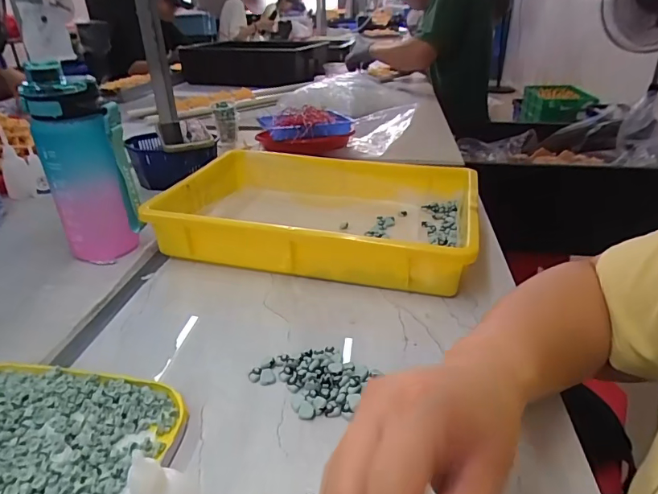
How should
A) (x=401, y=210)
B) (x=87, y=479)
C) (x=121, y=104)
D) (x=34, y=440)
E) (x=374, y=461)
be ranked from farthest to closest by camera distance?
(x=121, y=104), (x=401, y=210), (x=34, y=440), (x=87, y=479), (x=374, y=461)

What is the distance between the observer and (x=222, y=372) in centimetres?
36.9

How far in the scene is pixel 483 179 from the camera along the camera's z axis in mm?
973

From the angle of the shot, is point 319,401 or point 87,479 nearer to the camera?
point 87,479

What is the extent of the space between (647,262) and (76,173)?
530 millimetres

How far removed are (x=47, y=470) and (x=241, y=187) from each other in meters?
0.473

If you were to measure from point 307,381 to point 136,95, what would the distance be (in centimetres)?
138.4

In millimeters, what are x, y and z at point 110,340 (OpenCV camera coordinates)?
(-201, 86, 411)

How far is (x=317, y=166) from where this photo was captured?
2.133 ft

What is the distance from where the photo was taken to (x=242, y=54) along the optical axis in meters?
1.594

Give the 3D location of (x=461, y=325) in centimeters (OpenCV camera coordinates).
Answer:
(12.3, 7.3, 41.7)

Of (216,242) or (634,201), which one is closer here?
(216,242)

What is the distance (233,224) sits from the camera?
46.7 cm

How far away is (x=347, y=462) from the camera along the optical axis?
181 millimetres

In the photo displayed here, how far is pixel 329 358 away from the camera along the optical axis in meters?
0.369

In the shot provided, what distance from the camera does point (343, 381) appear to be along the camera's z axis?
1.134 feet

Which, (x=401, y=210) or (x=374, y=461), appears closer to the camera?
(x=374, y=461)

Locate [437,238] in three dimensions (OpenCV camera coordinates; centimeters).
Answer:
(13.4, -1.0, 55.3)

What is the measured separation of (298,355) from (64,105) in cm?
34.5

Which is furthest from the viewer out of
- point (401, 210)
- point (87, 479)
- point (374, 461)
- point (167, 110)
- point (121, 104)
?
point (121, 104)

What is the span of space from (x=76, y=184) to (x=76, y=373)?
0.748 feet

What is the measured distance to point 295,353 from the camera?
15.00 inches

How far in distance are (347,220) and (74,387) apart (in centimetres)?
36.7
